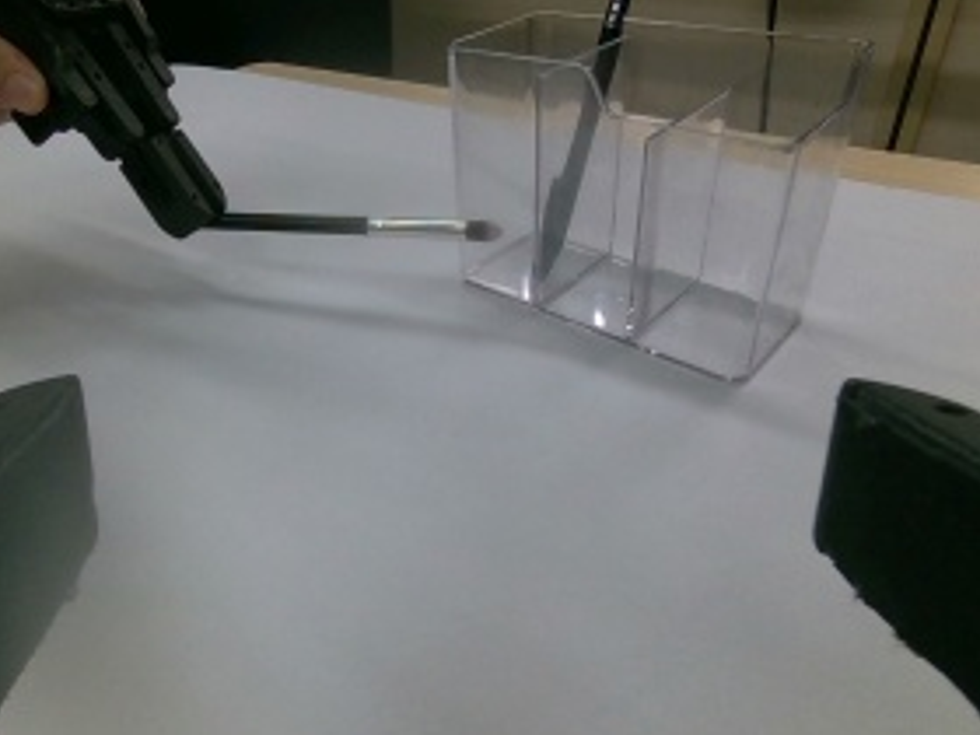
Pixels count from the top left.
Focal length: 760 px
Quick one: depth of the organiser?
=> 24.4 centimeters
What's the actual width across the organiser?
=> 13.0 centimeters
